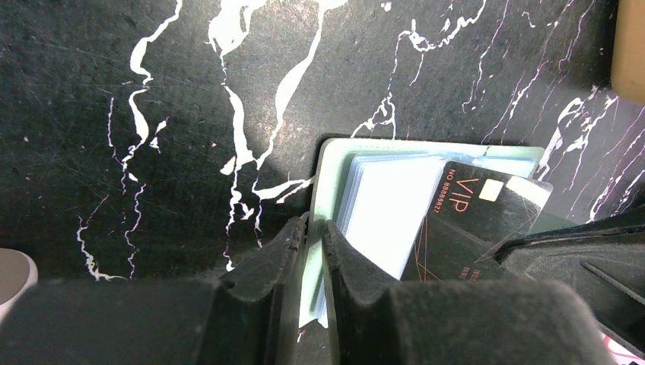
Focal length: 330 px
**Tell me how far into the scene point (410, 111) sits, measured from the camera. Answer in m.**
0.149

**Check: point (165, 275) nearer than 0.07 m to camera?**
nope

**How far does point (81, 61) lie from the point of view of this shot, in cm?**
8.9

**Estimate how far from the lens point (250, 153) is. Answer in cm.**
12.4

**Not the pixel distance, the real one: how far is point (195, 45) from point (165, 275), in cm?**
8.9

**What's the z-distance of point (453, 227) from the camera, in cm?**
17.5

